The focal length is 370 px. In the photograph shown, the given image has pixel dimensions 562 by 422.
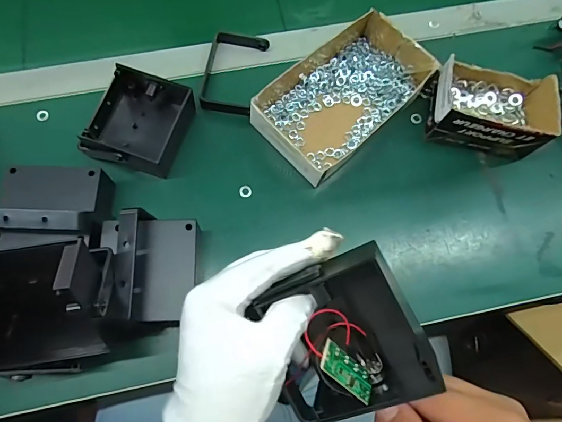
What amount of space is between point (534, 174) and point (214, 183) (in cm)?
32.5

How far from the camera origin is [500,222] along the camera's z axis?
385 mm

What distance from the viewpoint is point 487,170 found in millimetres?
402

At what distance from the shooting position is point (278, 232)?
1.193 feet

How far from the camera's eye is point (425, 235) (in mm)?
375

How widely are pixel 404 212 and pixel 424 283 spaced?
0.226 ft

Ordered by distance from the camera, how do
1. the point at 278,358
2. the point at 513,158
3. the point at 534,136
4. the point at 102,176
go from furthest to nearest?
the point at 513,158
the point at 534,136
the point at 102,176
the point at 278,358

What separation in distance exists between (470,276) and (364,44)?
0.872ft

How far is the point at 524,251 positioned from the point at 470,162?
9.8cm

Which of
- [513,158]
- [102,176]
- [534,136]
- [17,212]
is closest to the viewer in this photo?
[17,212]

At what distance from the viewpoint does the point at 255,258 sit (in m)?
0.238

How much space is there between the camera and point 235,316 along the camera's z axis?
0.735ft

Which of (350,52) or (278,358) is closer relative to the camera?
(278,358)

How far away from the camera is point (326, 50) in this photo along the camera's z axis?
41.9 cm

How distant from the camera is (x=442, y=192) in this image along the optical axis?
38.9 cm

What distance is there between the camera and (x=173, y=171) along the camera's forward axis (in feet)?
1.216

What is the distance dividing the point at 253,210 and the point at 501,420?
24.1cm

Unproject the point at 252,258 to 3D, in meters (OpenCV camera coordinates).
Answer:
(-0.019, 0.030, 0.239)

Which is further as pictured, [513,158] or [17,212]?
[513,158]

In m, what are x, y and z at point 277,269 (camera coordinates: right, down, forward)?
(-0.003, 0.036, 0.234)

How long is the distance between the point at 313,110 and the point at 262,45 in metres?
0.095

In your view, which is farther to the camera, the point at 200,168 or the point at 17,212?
the point at 200,168

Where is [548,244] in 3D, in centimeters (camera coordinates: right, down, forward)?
(25.6, 3.2, 38.3)
